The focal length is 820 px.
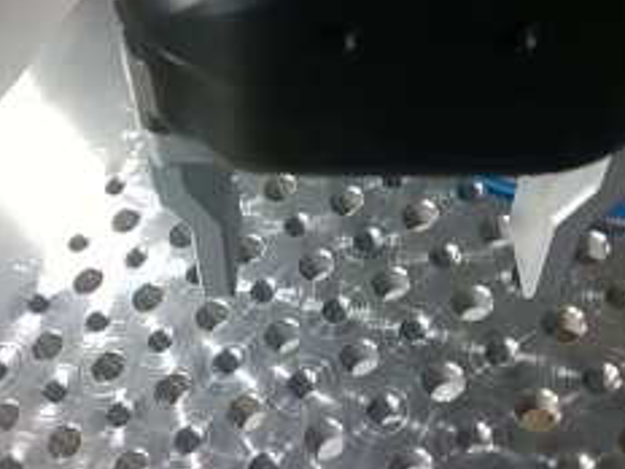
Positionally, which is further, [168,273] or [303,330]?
[168,273]

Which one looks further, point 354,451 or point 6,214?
point 6,214

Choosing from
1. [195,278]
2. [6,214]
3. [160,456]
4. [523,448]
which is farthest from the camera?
[6,214]

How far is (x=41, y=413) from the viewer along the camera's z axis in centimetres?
20.0

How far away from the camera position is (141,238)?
0.731ft

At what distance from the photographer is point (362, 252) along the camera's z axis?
200 mm

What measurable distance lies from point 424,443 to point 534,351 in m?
0.03

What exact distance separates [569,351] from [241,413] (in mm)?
73

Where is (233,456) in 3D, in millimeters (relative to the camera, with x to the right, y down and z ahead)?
(-17, 49, 180)

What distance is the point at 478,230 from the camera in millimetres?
194

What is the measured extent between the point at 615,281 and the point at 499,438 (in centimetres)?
4.3

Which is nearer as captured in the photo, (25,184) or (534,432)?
(534,432)

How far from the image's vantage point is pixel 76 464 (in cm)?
18.9

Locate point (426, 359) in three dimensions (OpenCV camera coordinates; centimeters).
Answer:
(2.5, 2.8, 17.9)

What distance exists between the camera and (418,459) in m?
0.17

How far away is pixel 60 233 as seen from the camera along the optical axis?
0.23 meters

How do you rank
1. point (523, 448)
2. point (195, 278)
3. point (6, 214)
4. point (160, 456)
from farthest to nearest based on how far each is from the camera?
point (6, 214) > point (195, 278) > point (160, 456) > point (523, 448)

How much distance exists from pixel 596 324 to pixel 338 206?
2.78 inches

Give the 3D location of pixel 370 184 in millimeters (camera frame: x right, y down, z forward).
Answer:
(15, -13, 210)

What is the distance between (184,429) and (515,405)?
7.4cm

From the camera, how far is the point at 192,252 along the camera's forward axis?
0.21 metres

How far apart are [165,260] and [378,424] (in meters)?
0.07

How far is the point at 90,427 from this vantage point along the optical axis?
7.63 inches
